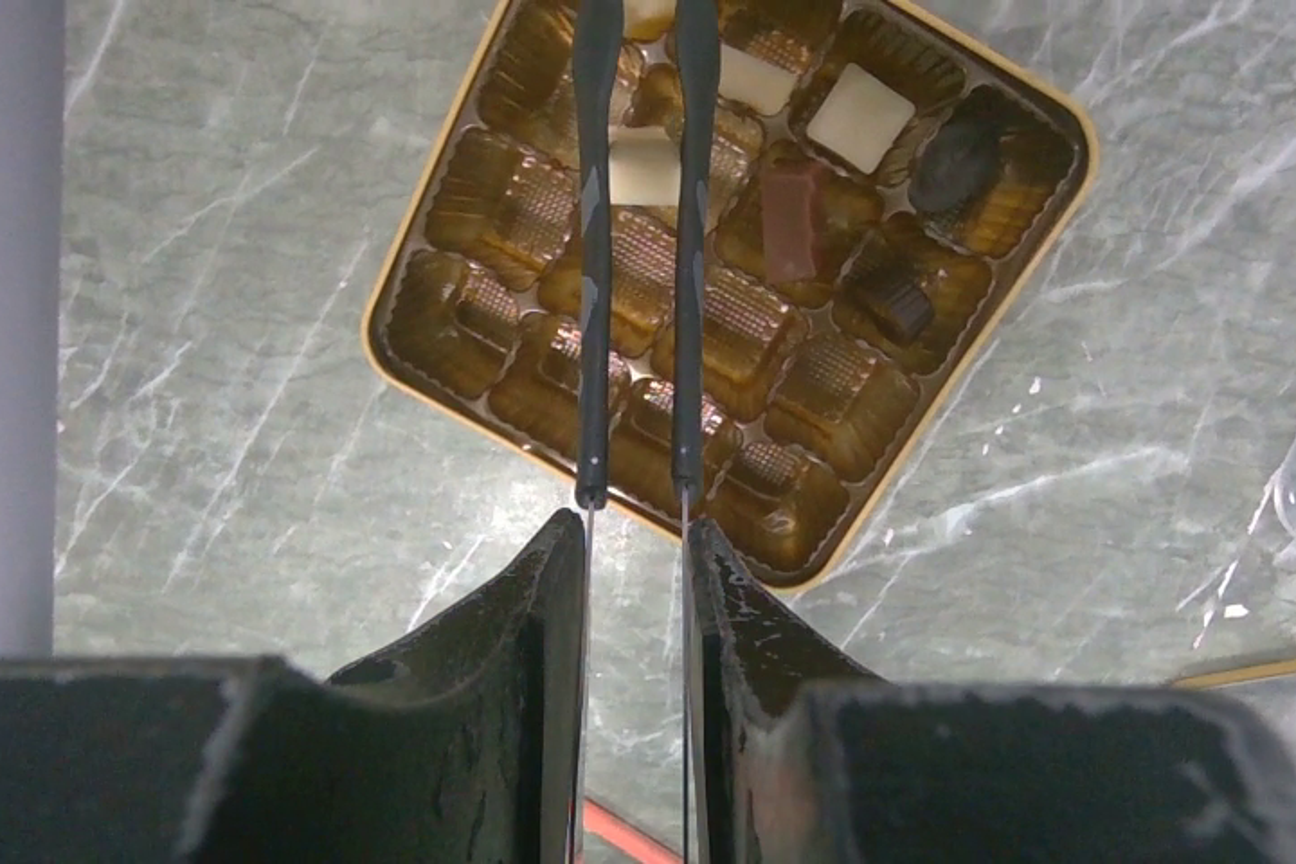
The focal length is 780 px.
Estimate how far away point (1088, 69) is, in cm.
27.1
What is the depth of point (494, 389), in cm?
27.0
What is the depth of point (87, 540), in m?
0.36
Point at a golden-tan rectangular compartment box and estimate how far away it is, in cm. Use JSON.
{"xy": [825, 391], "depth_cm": 26.3}
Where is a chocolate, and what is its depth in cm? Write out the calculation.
Pixel: (958, 166)
Opposite edges: (955, 117), (955, 207)
Apparent size = 207 - 117 = 90 px
Actual size ≈ 2.7 cm
Depth = focal length · actual size / apparent size = 780 · 2.7 / 90 = 23.4 cm
